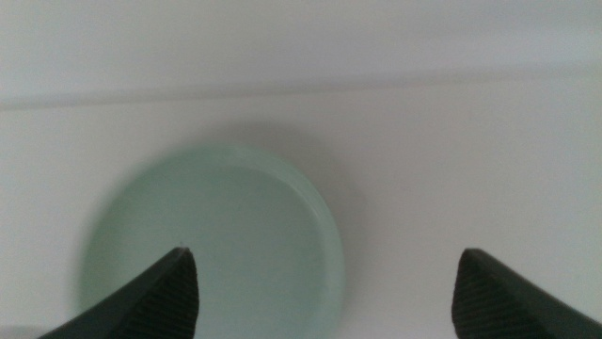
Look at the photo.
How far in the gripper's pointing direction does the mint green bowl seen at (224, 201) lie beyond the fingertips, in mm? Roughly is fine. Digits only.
181
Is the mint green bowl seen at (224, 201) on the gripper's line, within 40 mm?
No.
